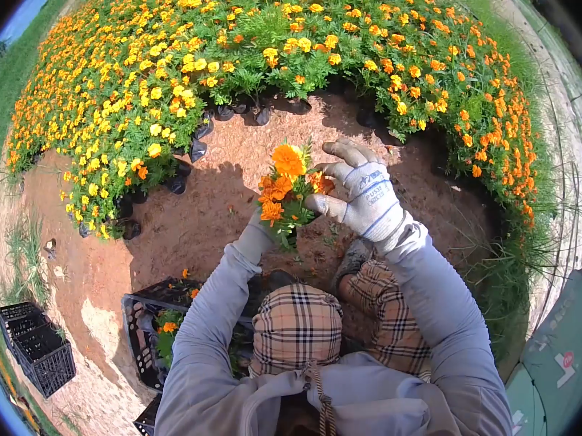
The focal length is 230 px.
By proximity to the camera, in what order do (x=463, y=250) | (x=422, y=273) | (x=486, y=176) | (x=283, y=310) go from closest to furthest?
1. (x=422, y=273)
2. (x=283, y=310)
3. (x=486, y=176)
4. (x=463, y=250)

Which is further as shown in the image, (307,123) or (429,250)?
(307,123)

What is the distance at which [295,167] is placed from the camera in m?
0.247

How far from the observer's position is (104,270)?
30.69 inches

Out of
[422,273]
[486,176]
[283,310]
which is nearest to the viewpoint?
[422,273]

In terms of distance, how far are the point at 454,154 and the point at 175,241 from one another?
3.493 feet

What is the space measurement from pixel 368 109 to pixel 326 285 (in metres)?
0.636

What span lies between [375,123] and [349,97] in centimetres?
13.6

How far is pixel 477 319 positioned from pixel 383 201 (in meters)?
0.230

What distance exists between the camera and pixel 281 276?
0.694 metres

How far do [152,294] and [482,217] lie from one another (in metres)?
1.325

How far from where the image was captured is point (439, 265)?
238 mm

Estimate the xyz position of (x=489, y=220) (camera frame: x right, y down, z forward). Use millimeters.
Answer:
(891, 4, 713)

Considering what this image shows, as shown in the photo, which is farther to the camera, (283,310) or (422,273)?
(283,310)

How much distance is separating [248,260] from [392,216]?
227mm

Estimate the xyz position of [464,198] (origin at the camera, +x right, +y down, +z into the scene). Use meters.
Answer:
(0.758, -0.091, 0.765)

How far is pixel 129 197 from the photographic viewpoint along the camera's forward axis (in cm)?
70.5

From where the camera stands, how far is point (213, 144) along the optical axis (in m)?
0.770

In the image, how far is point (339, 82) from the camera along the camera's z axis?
2.384 ft

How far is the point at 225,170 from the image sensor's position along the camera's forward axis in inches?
30.17

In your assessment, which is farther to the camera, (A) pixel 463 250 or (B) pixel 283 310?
(A) pixel 463 250

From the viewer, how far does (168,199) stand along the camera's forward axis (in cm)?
77.5

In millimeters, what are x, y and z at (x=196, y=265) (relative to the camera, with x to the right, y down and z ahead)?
(-345, 174, 756)
